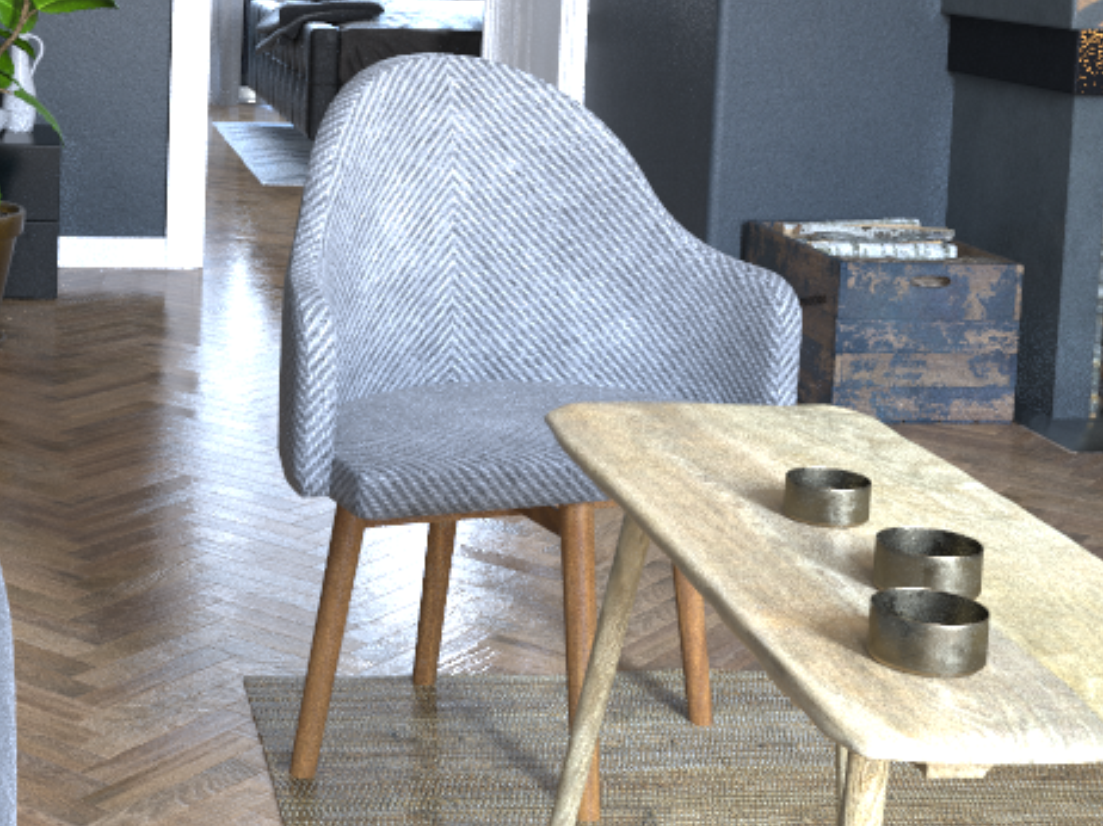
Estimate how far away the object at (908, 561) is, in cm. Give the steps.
Edges: (839, 469), (966, 676)
Physical size ≈ 16.6 cm
Size in the image = sqrt((966 - 839)^2 + (676 - 469)^2) = 243 px
Focal length ≈ 2120 px
Distance from the camera = focal length * physical size / size in the image = 2120 * 16.6 / 243 = 144.8 cm
